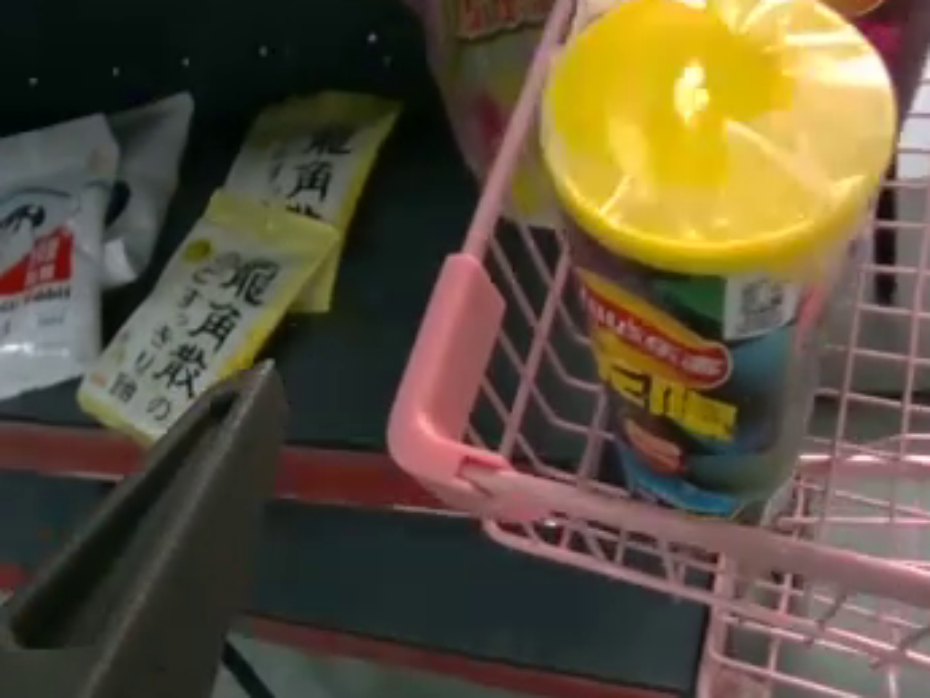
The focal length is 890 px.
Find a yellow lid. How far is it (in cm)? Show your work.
Location: (721, 103)
Endpoints: (543, 128), (893, 128)
Size in pixels = 893 - 543 = 350 px
Actual size ≈ 6.8 cm
Distance from the camera = focal length · actual size / size in pixels = 890 · 6.8 / 350 = 17.3 cm
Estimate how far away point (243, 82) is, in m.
0.70
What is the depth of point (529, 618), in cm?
87.4
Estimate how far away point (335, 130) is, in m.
0.66
